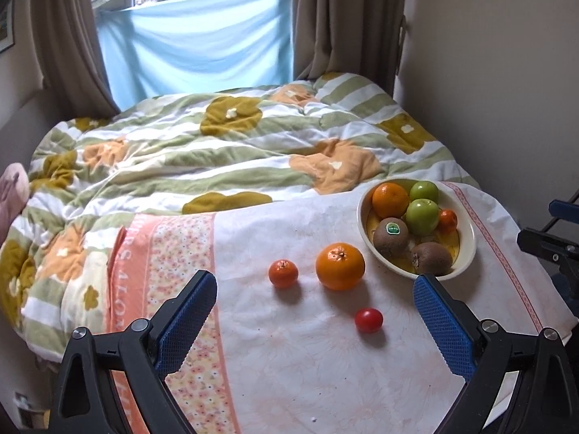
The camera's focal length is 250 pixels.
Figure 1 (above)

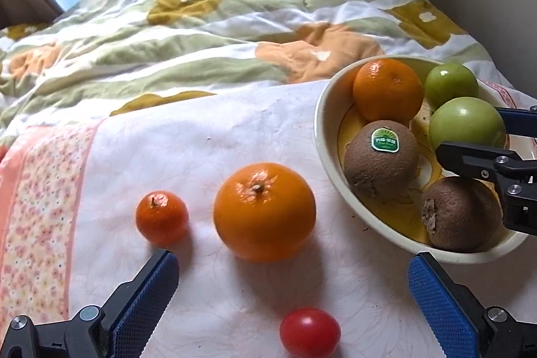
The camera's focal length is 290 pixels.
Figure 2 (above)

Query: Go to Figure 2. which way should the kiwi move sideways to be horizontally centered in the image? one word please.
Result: left
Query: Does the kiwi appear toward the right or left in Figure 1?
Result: right
